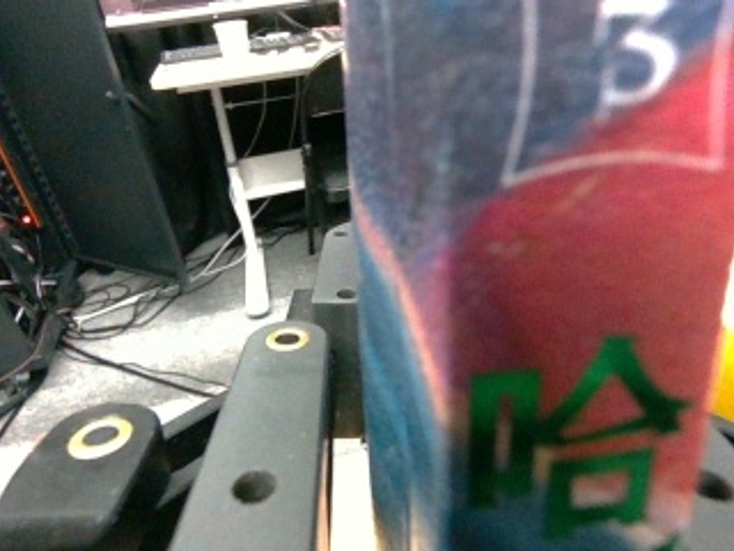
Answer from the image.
The picture puts pixel <613, 138> at a depth of 0.04 m.
Of pixel <292, 154> and the red-and-blue book at <569, 285>, the one nearer the lens is the red-and-blue book at <569, 285>.
In this image, the depth of pixel <531, 262> is roughly 0.04 m.
The distance from the camera to pixel <42, 125> is 1.44 m.
The red-and-blue book at <569, 285> lies at a distance from pixel <292, 154> of about 1.72 m.
